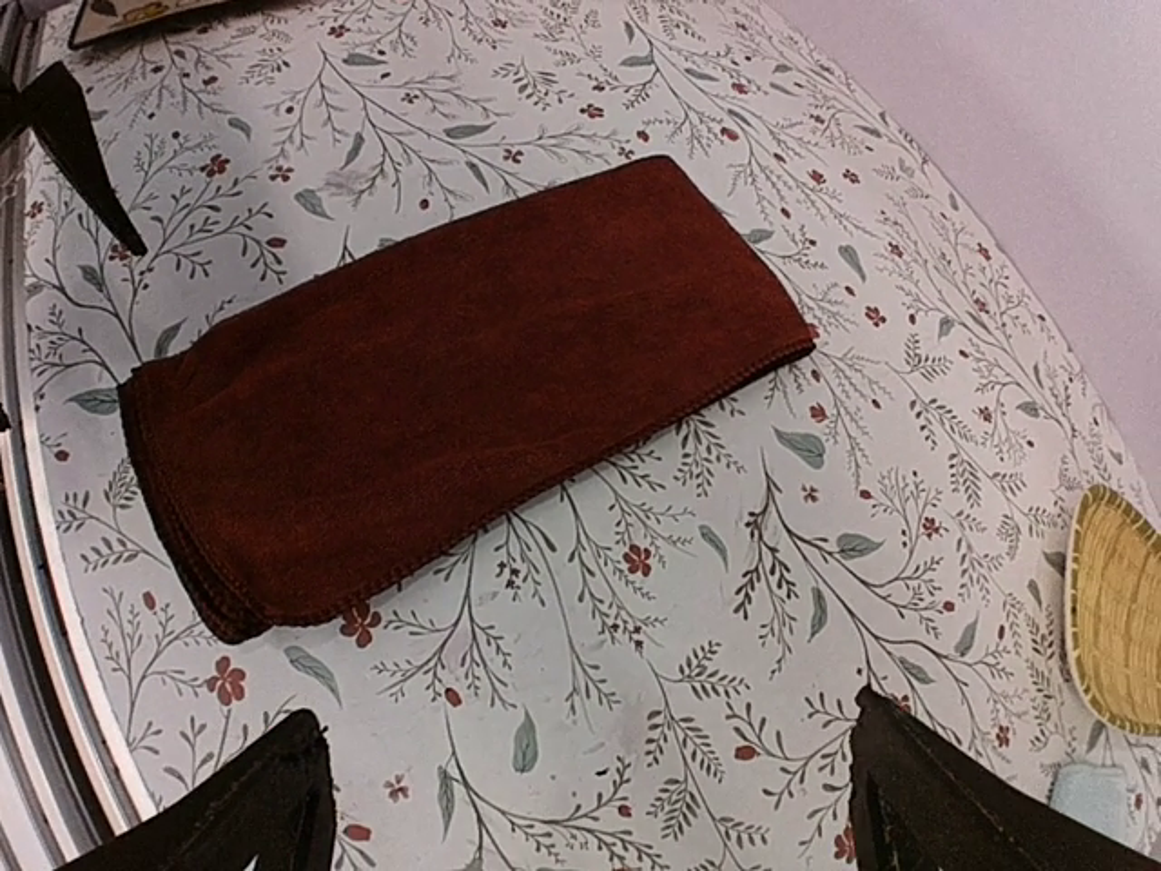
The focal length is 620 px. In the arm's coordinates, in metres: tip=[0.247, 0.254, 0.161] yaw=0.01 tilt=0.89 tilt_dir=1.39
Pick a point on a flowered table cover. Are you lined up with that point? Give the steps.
Flowered table cover: at (614, 685)
Where the gripper would land if it went straight down: (504, 715)
Error right in the image ≈ 0.047 m
Error up in the image ≈ 0.013 m
Image right, in the arm's axes = (cos(yaw), sin(yaw)) = (cos(0.01), sin(0.01)) = (1.000, 0.010)
Image up, in the arm's axes = (-sin(yaw), cos(yaw)) = (-0.010, 1.000)
Move = error right × image right + error up × image up = 0.047 × (1.000, 0.010) + 0.013 × (-0.010, 1.000) = (0.047, 0.013) m
Target = tip + move = (0.247, 0.254) + (0.047, 0.013) = (0.294, 0.267) m
Length of the move = √(0.047² + 0.013²) = 0.049 m
Lined up (within 0.02 m)? 0.049 ≥ 0.02, so no
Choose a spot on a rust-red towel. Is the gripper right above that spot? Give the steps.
Rust-red towel: at (381, 409)
Where the gripper would land if it went straight down: (504, 715)
Error right in the image ≈ -0.057 m
Error up in the image ≈ 0.125 m
Image right, in the arm's axes = (cos(yaw), sin(yaw)) = (cos(0.01), sin(0.01)) = (1.000, 0.010)
Image up, in the arm's axes = (-sin(yaw), cos(yaw)) = (-0.010, 1.000)
Move = error right × image right + error up × image up = -0.057 × (1.000, 0.010) + 0.125 × (-0.010, 1.000) = (-0.058, 0.124) m
Target = tip + move = (0.247, 0.254) + (-0.058, 0.124) = (0.189, 0.378) m
Length of the move = √((-0.058)² + 0.124²) = 0.137 m
Lined up (within 0.02 m)? 0.137 ≥ 0.02, so no
